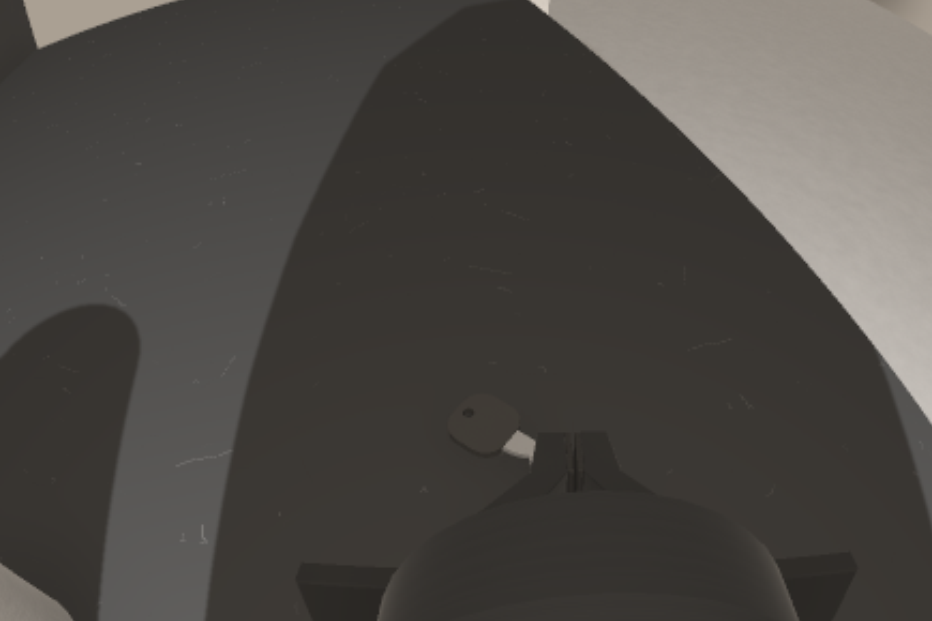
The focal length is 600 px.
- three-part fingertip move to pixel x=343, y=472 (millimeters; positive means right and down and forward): (-74, 18, 18)
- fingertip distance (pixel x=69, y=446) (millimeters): 196
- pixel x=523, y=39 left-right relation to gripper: left
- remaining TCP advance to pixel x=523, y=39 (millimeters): 407
